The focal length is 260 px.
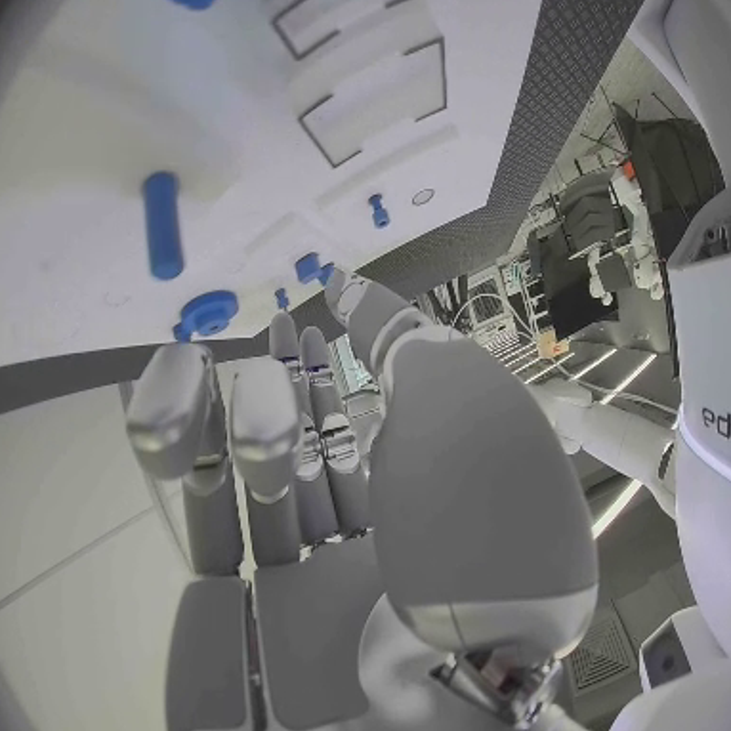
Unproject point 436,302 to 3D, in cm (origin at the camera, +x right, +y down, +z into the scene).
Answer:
(23.3, -17.0, 82.8)

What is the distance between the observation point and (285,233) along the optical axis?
0.630 ft

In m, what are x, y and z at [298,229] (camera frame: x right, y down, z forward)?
(-0.054, -0.087, 0.195)

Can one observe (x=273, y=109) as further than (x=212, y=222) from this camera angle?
No

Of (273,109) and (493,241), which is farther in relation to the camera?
(493,241)

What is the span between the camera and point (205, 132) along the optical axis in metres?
0.09

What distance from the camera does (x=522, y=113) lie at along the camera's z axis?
13.9cm

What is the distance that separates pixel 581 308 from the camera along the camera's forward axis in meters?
1.92

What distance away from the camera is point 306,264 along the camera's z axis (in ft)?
0.77

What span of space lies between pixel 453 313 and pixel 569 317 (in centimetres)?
208.6

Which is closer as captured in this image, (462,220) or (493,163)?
(493,163)

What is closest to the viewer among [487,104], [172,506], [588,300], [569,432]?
[487,104]

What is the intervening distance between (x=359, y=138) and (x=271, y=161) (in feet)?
0.17

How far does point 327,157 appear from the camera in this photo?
135 millimetres

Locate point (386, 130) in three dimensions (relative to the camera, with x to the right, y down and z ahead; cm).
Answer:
(1.0, -11.0, 12.8)

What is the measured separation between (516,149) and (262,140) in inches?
8.42

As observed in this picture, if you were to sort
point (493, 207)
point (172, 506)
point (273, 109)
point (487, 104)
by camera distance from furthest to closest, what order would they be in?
point (172, 506)
point (493, 207)
point (487, 104)
point (273, 109)

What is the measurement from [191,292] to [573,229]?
1.95 metres

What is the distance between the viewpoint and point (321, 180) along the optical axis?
153 mm

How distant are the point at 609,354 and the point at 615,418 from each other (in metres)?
3.24

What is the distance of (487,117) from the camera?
13.3cm

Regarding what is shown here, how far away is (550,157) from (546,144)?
0.133ft

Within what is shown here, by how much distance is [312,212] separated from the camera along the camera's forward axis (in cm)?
18.1
